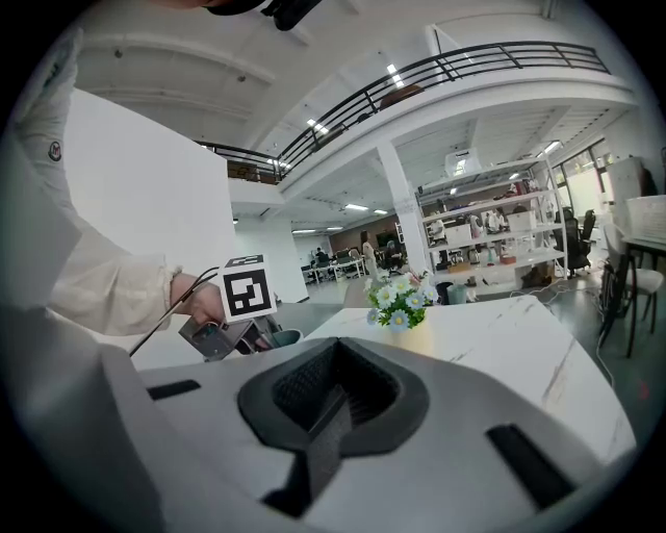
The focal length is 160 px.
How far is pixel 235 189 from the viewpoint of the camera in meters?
2.511

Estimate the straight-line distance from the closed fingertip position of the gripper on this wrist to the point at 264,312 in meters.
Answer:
0.114

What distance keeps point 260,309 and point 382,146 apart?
8.373 ft

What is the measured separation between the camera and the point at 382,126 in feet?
5.890

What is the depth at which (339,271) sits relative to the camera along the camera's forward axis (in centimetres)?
662.9

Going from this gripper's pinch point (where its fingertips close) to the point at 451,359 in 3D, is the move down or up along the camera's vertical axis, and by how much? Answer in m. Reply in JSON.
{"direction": "down", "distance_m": 0.141}

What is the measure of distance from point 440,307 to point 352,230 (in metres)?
6.485

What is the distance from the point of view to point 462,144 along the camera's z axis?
219.1 cm

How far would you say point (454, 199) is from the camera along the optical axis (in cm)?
471.4

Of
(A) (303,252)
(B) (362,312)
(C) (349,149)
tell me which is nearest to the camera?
(B) (362,312)

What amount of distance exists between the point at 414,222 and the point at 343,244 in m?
5.265

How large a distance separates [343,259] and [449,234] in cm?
442.1

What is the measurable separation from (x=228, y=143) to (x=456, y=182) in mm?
6803

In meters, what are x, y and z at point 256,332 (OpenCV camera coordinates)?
(-0.110, 0.096, 0.190)

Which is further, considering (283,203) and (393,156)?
(283,203)

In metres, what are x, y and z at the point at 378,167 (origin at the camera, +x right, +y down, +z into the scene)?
(0.809, -1.896, 2.787)

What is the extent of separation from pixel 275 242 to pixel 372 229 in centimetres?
393.7

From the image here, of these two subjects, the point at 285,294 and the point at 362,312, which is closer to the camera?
the point at 362,312

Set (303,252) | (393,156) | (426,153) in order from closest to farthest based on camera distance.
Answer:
(393,156), (426,153), (303,252)

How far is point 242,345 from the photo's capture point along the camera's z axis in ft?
0.706

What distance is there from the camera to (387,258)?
5.188 meters

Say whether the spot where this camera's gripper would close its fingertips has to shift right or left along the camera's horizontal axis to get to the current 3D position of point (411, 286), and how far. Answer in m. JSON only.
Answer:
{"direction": "right", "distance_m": 0.153}

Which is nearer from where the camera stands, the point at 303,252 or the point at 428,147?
the point at 428,147

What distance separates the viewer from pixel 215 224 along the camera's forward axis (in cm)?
97.5

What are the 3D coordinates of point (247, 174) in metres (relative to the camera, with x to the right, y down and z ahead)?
(-2.138, -2.090, 3.135)

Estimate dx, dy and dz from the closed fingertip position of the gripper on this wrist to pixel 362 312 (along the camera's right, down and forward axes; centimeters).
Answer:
(10.8, 14.8, 50.1)

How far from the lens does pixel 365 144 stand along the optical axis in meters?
2.011
